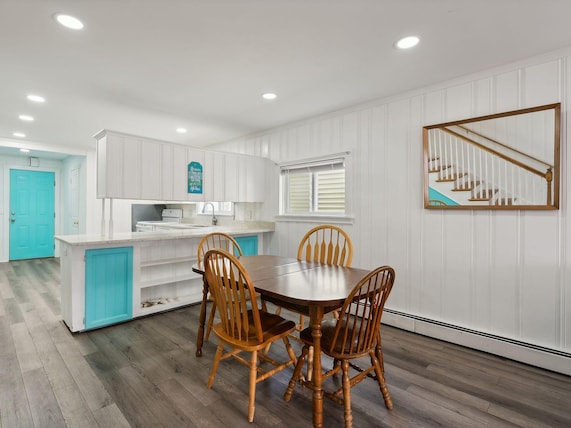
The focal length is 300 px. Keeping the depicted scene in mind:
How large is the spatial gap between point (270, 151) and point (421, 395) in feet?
11.2

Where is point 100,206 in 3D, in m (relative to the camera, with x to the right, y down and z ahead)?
(-3.73, -0.15, 5.92)

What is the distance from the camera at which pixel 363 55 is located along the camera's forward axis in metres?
2.33

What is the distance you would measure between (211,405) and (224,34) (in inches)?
92.8

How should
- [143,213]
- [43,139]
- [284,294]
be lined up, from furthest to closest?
1. [143,213]
2. [43,139]
3. [284,294]

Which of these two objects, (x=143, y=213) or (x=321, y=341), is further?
(x=143, y=213)

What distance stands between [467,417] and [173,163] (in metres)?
3.45

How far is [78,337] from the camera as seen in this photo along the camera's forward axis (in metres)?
2.65

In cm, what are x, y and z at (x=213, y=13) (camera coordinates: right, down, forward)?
(-43, -120, 179)

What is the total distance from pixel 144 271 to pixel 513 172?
366 cm

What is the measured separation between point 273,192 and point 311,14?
2.74 metres

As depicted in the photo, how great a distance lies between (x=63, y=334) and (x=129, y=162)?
1.77 metres

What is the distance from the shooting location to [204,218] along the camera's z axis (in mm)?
5502

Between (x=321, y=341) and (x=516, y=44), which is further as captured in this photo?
(x=516, y=44)

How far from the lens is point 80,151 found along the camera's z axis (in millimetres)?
5683

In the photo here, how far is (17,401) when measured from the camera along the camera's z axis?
69.4 inches

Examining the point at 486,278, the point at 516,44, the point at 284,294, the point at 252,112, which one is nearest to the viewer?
the point at 284,294

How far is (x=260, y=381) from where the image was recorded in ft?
6.28

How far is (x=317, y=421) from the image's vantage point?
62.4 inches

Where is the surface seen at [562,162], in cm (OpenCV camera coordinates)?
(200, -37, 229)

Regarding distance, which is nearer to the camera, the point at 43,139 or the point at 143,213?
the point at 43,139

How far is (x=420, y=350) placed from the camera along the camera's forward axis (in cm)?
261

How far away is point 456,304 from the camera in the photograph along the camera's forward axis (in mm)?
2748
